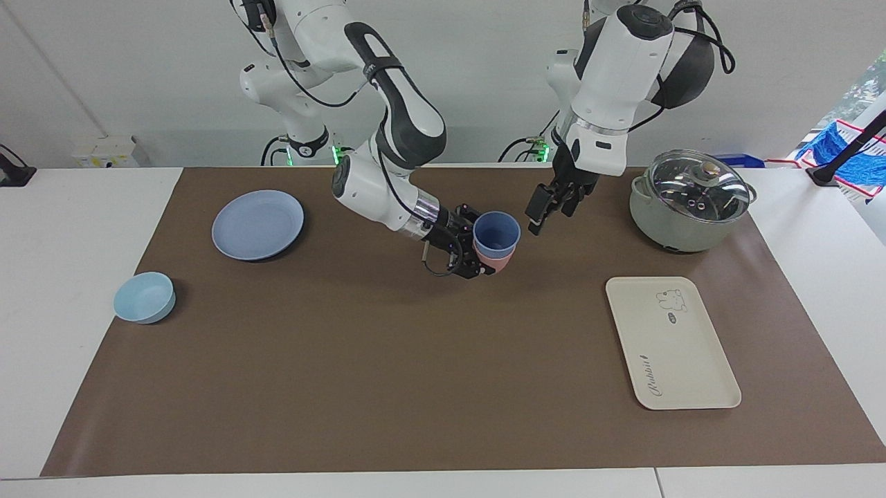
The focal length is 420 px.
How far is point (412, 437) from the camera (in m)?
0.818
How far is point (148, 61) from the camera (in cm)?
159.2
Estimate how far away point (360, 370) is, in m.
0.892
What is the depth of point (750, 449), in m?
0.816
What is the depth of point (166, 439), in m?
0.807
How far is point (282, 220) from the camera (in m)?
1.109
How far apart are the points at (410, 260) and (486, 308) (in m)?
0.223
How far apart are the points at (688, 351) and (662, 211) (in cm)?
32.5
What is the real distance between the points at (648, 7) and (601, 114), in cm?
12.9
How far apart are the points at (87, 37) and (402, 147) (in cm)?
155.4
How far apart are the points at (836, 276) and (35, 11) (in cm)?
254.2
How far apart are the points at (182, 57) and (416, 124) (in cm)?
141.5
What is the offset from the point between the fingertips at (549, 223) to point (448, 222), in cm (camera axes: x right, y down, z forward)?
-17.7, -0.2, 1.4
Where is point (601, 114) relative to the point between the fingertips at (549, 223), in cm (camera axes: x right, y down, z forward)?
2.1, -13.1, -18.8
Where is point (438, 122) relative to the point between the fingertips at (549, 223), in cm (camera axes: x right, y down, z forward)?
-19.4, -15.7, -6.8
